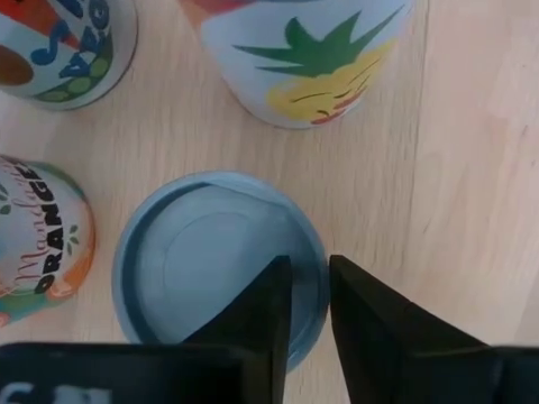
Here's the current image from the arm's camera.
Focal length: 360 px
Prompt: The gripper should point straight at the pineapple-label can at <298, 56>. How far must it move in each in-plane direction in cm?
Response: Left 0.5 centimeters and up 5.9 centimeters.

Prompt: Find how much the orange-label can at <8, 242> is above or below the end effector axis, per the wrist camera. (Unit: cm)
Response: Up 1.2 centimeters.

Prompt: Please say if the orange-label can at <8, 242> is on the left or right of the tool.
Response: Left.

